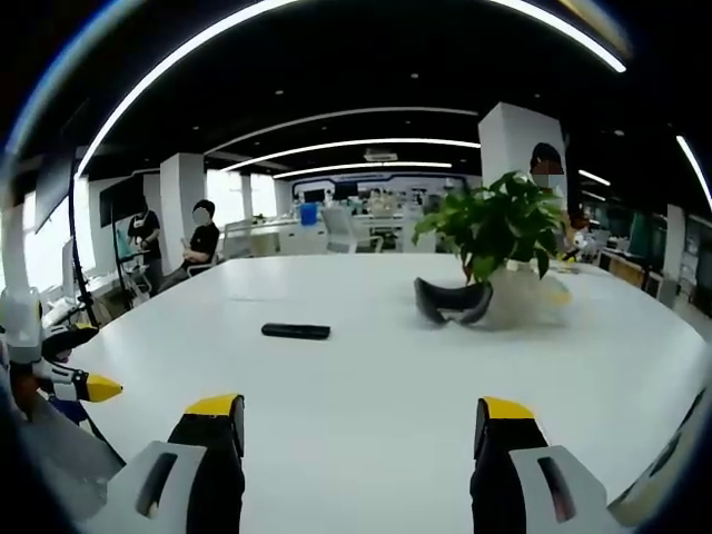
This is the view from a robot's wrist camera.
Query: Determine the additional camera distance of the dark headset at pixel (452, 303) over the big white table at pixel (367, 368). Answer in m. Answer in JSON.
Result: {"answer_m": 0.13}
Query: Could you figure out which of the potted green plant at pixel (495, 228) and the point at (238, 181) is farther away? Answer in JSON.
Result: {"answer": "point at (238, 181)"}
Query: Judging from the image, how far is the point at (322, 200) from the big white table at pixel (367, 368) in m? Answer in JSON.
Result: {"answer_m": 4.78}
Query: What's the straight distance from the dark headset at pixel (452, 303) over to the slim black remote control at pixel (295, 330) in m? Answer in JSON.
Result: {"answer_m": 0.34}
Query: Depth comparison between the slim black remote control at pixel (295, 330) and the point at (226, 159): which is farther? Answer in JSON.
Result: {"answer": "point at (226, 159)"}
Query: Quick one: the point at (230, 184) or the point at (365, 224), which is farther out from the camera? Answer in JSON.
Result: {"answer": "point at (230, 184)"}
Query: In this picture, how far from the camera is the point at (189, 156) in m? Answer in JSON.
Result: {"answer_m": 2.75}
